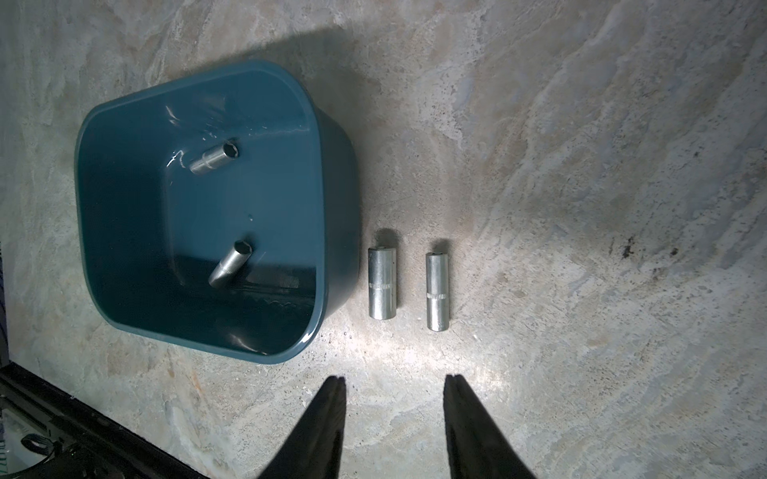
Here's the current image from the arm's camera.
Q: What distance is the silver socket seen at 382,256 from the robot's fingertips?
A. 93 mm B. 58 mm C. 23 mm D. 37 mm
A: A
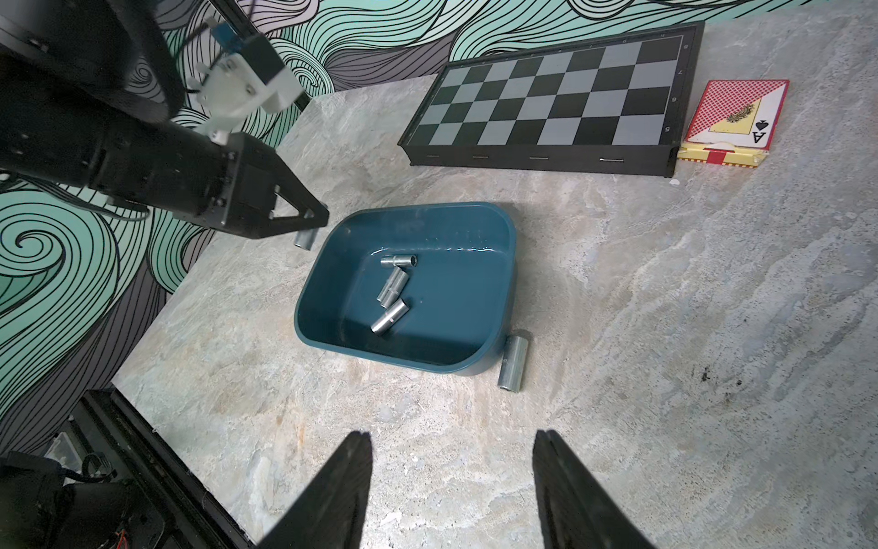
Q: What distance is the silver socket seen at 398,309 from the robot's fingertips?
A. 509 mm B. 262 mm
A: B
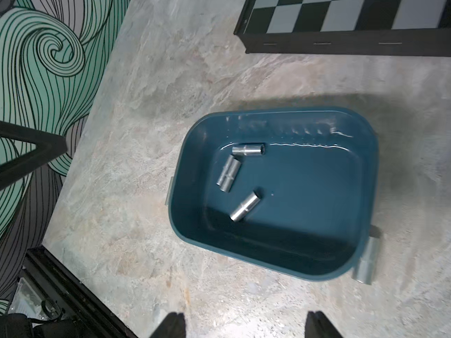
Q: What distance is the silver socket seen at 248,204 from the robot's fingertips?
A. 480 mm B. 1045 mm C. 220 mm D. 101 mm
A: C
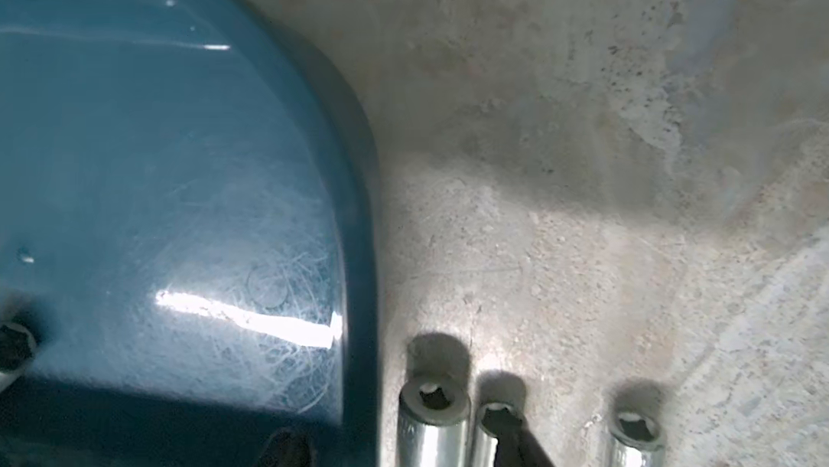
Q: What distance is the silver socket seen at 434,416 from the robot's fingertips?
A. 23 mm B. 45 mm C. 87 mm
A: B
